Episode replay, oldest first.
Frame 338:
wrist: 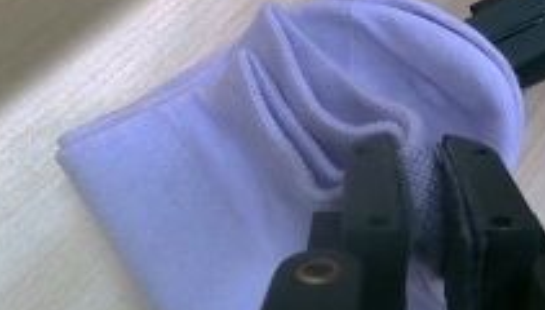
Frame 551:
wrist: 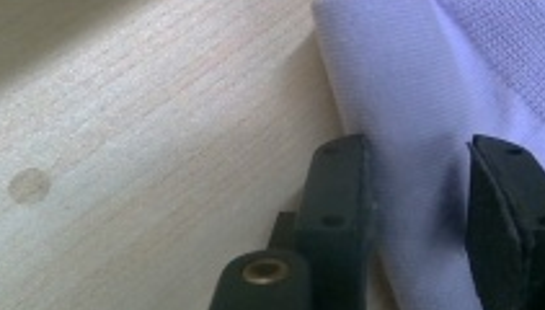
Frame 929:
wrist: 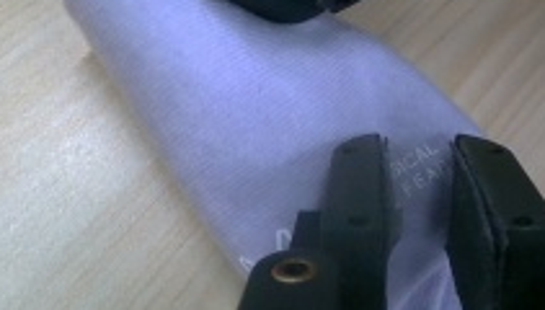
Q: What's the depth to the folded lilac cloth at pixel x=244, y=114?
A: Approx. 3.6 inches
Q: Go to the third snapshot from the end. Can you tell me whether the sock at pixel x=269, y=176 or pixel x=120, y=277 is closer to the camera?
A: The sock at pixel x=269, y=176
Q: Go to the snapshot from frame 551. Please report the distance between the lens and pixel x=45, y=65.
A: Approx. 4.3 inches
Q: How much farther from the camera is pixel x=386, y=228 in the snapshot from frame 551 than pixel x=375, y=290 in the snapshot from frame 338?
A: 0.8 inches
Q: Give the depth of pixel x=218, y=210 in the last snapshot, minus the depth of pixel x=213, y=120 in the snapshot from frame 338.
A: -0.9 inches
